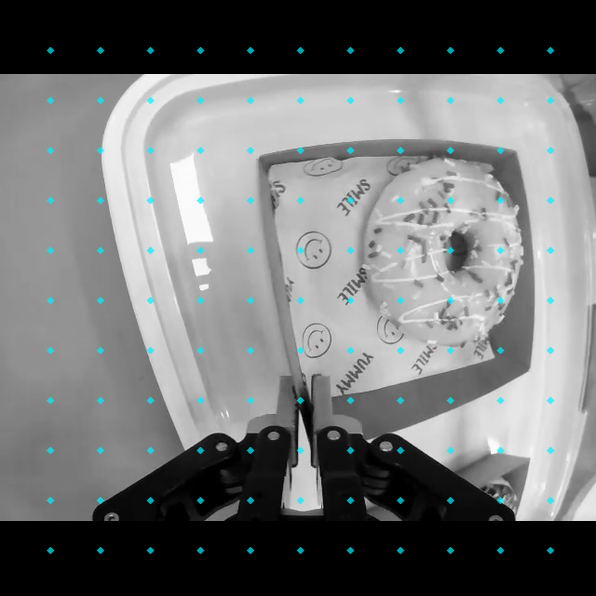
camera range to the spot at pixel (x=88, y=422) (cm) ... 15
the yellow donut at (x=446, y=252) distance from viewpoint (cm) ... 14
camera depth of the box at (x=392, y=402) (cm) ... 16
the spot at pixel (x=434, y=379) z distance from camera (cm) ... 17
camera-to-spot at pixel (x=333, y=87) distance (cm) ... 14
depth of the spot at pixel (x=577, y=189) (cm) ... 19
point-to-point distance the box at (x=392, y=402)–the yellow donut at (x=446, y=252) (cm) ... 8
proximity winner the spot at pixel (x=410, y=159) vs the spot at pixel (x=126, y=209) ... spot at pixel (x=126, y=209)
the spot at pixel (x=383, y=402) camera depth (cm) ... 16
